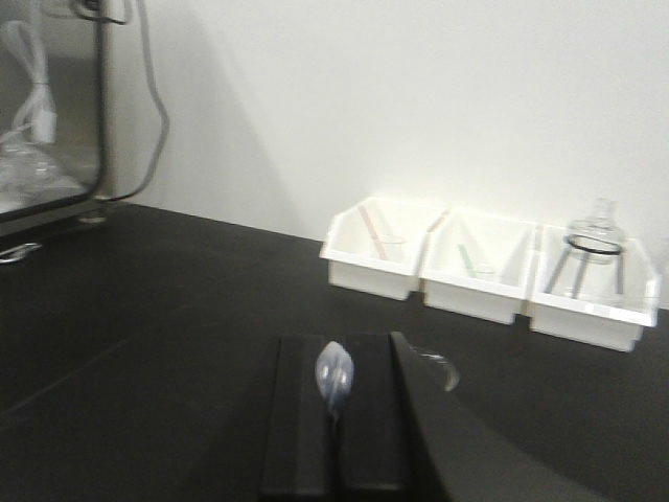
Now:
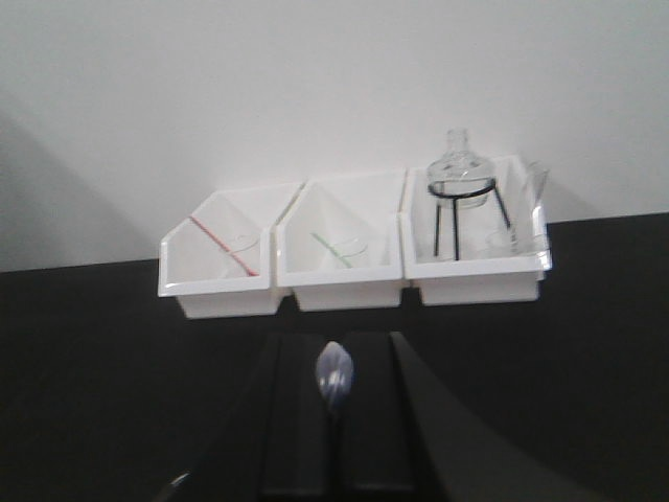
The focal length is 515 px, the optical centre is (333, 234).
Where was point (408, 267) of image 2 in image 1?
[532, 291]
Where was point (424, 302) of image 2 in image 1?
[532, 328]
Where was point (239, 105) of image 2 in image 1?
[417, 134]
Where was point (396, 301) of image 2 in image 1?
[508, 320]
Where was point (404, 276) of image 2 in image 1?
[526, 298]
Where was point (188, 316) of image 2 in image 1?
[331, 282]
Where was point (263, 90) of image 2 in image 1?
[441, 128]
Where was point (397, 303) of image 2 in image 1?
[509, 322]
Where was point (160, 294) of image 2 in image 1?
[322, 255]
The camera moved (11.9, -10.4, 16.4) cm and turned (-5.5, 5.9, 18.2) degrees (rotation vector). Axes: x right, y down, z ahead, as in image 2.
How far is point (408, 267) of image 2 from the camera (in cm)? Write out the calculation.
In image 1: (532, 291)
Lens distortion: small
Corrected for the turn = (532, 291) rotated by (5.5, -5.9, -18.2) degrees = (474, 187)
Parallax in y = 187 - 267 = -80 px
Pixels from centre = 187 - 234 = -47 px
Depth = (focal length * move down - pixels from centre * move ahead) / parallax = (515 * (-10.4) - (-47) * 16.4) / (-80) = (-5356 - (-770.8)) / (-80) = -4585.2 / (-80) = 57.3 cm
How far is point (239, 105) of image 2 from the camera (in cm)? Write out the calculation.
In image 1: (417, 134)
Lens distortion: small
Corrected for the turn = (417, 134) rotated by (5.5, -5.9, -18.2) degrees = (322, 70)
Parallax in x = 322 - 239 = 83 px
Pixels from centre = 322 - 333 = -11 px
Depth = (focal length * move right - pixels from centre * move ahead) / parallax = (515 * 11.9 - (-11) * 16.4) / 83 = (6128.5 - (-180.4)) / 83 = 6308.9 / 83 = 76.0 cm
